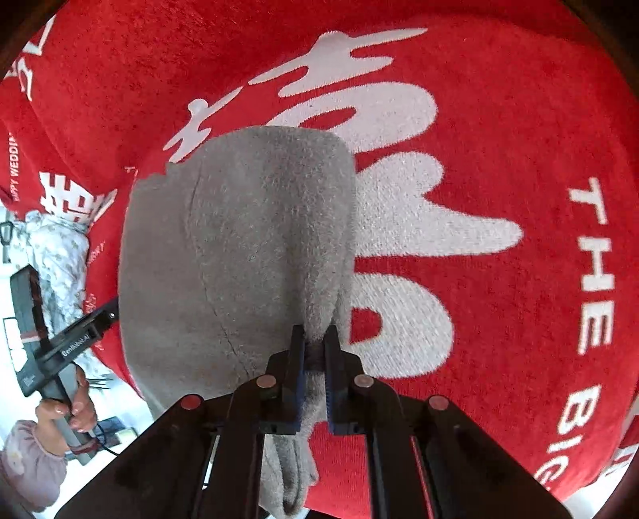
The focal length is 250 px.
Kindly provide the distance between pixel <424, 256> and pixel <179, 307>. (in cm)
Around 14.5 cm, point to point.
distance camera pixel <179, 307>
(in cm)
Pixel <179, 307> sits about 13.8 cm away.
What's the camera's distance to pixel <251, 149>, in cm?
12.5 cm.
